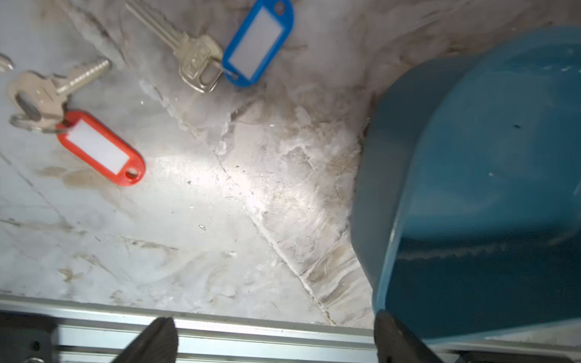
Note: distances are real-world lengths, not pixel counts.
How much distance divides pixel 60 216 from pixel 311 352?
0.788 ft

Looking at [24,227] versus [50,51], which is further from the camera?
[24,227]

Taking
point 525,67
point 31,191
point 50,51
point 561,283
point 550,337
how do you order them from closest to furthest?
point 50,51 → point 31,191 → point 525,67 → point 561,283 → point 550,337

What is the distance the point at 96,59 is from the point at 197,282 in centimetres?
15.2

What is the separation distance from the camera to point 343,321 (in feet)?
0.817

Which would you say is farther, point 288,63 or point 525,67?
point 525,67

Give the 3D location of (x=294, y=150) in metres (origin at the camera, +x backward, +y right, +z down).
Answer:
(-0.169, 0.002, -0.019)

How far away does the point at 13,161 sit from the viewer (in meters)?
0.137

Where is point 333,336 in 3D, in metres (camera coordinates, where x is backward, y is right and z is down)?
(-0.254, 0.042, 0.143)

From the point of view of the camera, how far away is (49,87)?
0.127 m

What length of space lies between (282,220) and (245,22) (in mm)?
120

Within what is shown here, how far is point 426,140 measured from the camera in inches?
4.48

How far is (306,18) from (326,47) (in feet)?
0.059

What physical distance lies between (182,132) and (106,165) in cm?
4.8

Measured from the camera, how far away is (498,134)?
0.191 meters

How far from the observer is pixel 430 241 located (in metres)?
0.221

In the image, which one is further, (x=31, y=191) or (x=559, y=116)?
(x=559, y=116)

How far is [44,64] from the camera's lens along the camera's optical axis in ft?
0.405

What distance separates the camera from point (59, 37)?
0.121 meters

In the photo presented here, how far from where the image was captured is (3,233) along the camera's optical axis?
15.1cm

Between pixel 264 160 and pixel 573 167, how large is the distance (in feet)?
0.805

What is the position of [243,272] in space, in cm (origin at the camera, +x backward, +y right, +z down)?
(-20.1, -3.8, 6.8)

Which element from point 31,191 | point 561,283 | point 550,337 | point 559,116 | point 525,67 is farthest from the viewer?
point 550,337
